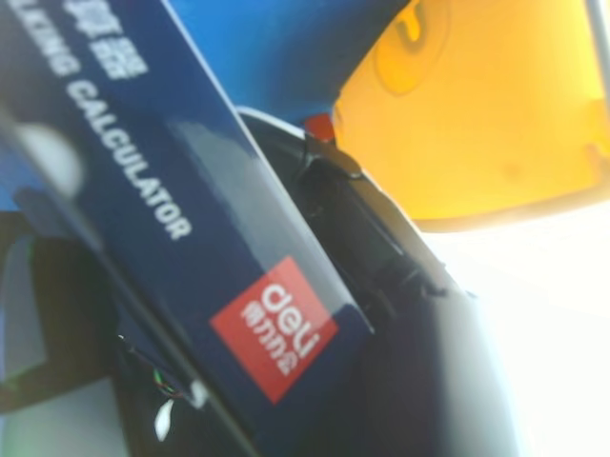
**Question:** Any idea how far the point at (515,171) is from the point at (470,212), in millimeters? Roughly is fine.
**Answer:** My estimate is 34 millimeters.

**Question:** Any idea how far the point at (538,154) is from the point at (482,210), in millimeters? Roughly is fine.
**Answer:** My estimate is 40 millimeters.

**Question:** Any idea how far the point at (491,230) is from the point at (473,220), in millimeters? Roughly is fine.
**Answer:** My estimate is 13 millimeters.

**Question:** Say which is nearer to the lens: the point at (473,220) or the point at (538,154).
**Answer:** The point at (538,154) is closest.

